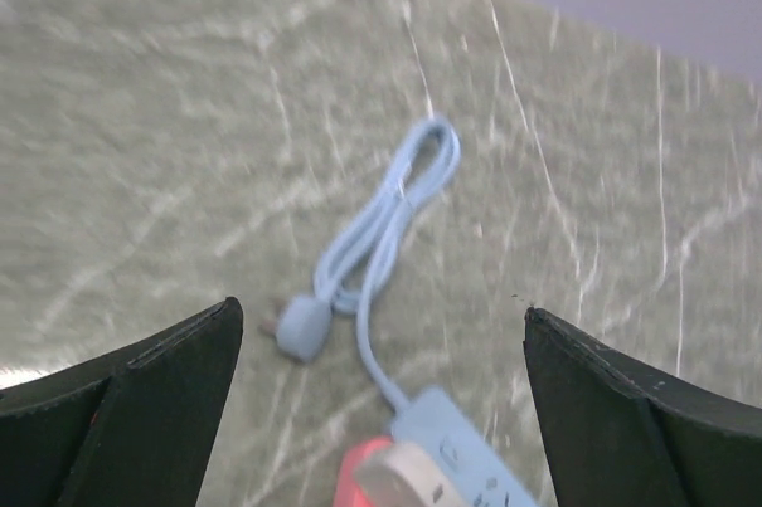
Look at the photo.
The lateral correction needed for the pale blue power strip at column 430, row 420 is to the right.
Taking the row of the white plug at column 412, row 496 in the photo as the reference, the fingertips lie above it.
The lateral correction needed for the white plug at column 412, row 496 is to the right.
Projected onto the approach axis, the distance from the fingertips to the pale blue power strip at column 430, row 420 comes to 0.03 m.
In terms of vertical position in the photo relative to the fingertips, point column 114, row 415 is further down.
